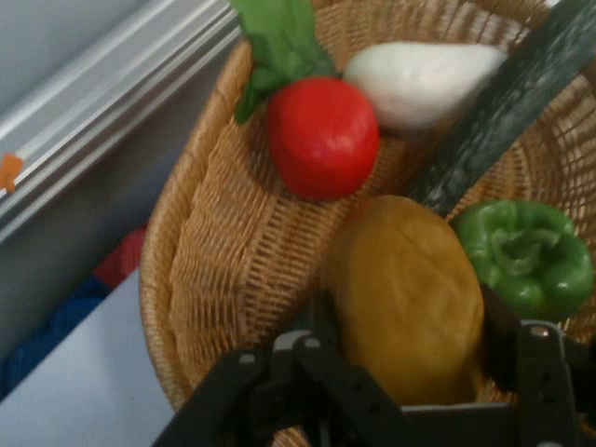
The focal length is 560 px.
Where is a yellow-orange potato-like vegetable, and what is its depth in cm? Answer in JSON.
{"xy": [429, 360], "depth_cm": 14.9}
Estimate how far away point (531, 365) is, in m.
0.12
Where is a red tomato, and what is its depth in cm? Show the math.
Location: (321, 123)
Endpoints: (322, 77), (322, 198)
Span in the image = 198 - 77 = 121 px
Actual span ≈ 7.6 cm
Depth = focal length * actual span / span in the image = 560 * 7.6 / 121 = 35.2 cm
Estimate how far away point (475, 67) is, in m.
0.37
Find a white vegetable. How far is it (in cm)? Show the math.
Location: (416, 84)
Endpoints: (422, 128), (425, 44)
Span in the image = sqrt((425 - 422)^2 + (128 - 44)^2) = 84 px
Actual span ≈ 5.4 cm
Depth = focal length * actual span / span in the image = 560 * 5.4 / 84 = 36.0 cm
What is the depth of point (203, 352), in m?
0.31
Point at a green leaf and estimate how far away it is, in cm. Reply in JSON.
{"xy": [277, 27], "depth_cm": 35.9}
